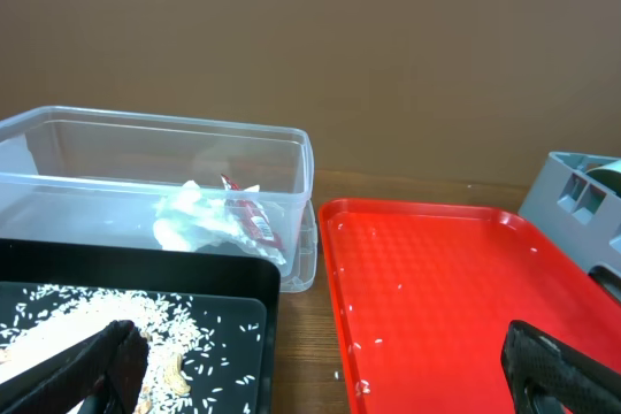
[INFO] finger-to-black tray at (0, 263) gap: 355 mm
